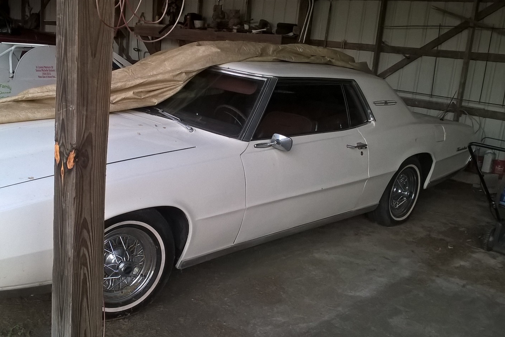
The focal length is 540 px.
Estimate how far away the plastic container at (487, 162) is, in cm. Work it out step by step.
Edges: (491, 150), (485, 173)
Physical size ≈ 31.1 cm
Size in pixels = √((491 - 485)² + (173 - 150)²) = 24 px
Depth = focal length × physical size / size in pixels = 540 × 31.1 / 24 = 699.8 cm
